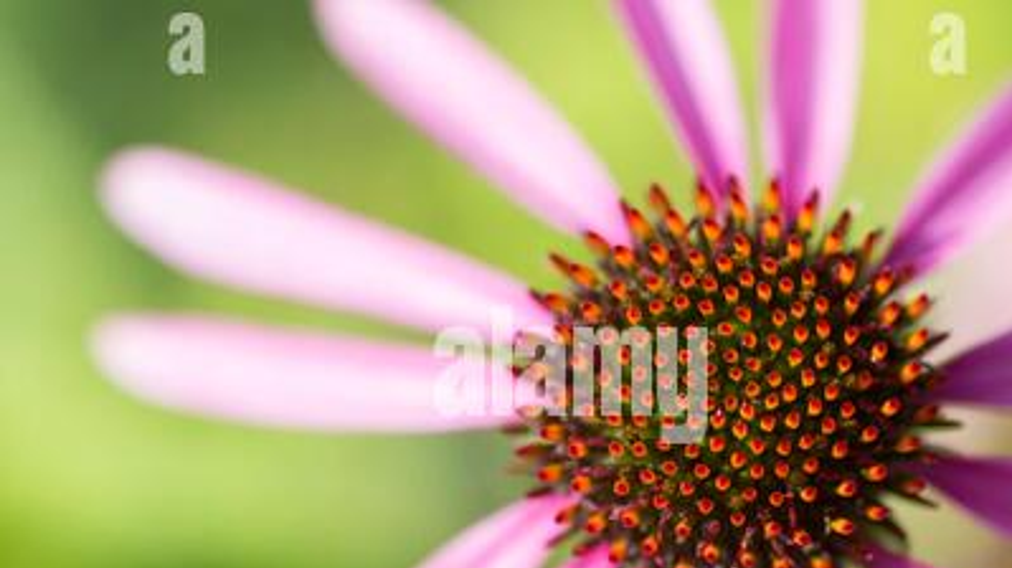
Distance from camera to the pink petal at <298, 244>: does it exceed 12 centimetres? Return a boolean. True
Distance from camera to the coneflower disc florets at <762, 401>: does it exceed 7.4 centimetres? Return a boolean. True
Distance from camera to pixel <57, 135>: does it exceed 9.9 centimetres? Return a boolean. True
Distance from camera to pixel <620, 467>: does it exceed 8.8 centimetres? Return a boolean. True
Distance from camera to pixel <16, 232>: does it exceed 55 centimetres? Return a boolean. False
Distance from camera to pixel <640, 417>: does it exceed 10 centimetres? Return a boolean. True
